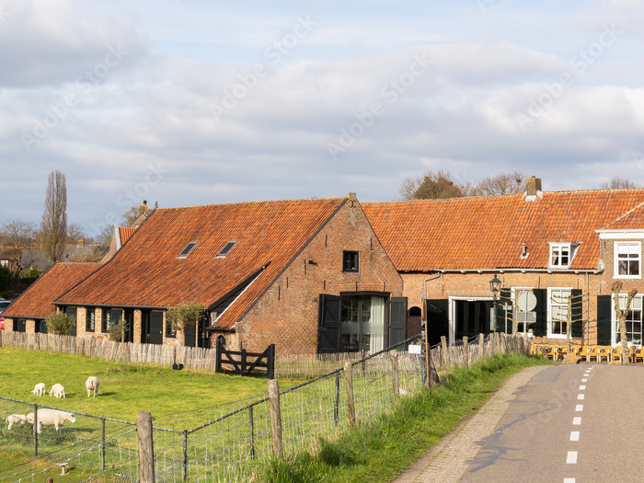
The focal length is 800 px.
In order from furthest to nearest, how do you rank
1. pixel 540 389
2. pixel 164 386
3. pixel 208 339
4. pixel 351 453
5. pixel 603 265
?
pixel 603 265 → pixel 208 339 → pixel 164 386 → pixel 540 389 → pixel 351 453

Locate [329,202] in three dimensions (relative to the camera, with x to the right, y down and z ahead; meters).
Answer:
(0.36, -1.80, 37.59)

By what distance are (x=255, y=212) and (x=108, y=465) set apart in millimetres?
25034

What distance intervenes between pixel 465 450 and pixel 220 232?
29.1 metres

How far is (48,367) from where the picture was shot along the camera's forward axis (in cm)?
3114

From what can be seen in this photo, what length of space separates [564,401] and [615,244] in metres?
23.2

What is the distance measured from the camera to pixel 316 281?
1354 inches

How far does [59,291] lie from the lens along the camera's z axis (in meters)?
44.2

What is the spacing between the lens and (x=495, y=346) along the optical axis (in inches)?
1130

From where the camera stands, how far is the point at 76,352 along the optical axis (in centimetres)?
3424

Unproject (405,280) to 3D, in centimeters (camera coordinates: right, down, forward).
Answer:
(469, 218, 4532)

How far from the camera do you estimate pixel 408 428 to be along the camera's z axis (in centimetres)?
1368

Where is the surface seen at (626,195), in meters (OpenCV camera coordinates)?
(15.99, -2.41, 42.37)

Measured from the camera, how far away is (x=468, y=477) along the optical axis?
10674 mm

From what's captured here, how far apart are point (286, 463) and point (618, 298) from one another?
104 ft

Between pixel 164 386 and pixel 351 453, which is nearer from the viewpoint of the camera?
pixel 351 453

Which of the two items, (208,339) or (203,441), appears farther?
(208,339)

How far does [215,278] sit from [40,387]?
11843 mm

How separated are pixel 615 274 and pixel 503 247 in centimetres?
591

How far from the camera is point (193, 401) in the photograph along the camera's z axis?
75.6ft

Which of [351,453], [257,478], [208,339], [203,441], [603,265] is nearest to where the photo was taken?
[257,478]

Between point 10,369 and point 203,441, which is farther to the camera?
point 10,369

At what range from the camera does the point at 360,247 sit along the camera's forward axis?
121ft
